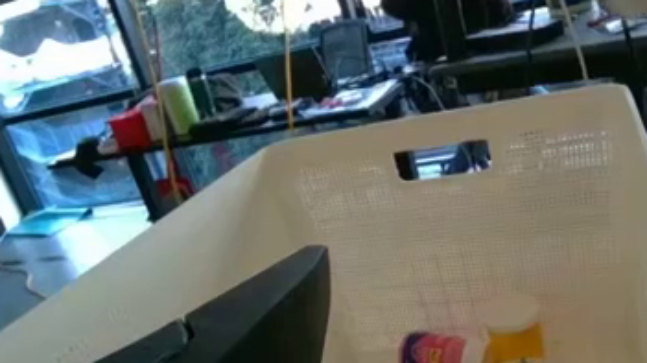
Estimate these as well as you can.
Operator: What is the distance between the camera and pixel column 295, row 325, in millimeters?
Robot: About 90 millimeters
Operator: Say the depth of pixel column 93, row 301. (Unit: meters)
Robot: About 0.344 meters
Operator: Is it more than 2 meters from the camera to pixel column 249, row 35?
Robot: Yes
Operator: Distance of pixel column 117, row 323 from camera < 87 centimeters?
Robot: Yes
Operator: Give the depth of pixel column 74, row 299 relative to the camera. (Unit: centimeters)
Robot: About 33.3 centimeters
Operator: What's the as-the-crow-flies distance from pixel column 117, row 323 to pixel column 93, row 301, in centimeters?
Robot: About 2.0 centimeters
